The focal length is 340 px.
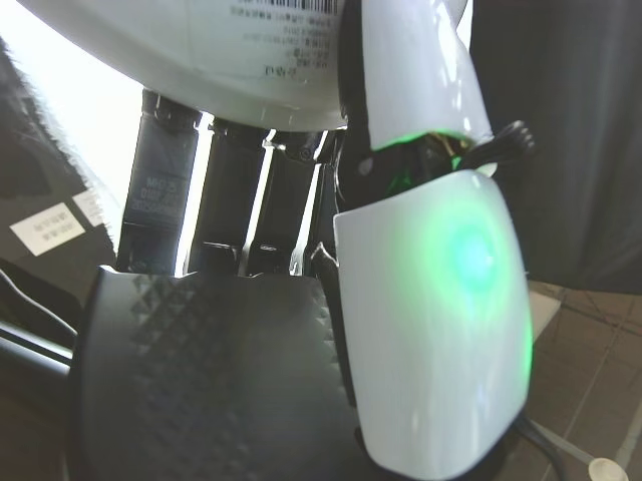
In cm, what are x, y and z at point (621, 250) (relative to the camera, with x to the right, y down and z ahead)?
(77.5, -3.8, 87.2)

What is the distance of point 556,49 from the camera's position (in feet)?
2.263

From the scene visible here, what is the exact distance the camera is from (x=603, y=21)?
0.628 metres

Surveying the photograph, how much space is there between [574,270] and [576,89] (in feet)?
1.663

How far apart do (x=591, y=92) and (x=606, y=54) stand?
0.074 metres

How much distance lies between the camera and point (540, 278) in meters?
1.038

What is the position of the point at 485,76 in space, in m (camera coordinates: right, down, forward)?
(0.363, -0.446, 0.782)

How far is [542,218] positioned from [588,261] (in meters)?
0.186

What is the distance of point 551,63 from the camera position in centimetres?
70.9

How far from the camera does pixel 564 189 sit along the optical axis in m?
0.849

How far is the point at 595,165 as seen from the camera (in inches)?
30.80

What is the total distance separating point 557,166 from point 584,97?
0.540 ft

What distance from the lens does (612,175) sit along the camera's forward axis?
77.7 cm

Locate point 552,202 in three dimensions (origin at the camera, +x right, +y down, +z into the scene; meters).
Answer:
(0.589, -0.164, 0.883)

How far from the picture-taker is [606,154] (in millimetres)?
757

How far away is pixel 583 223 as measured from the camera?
0.877 m
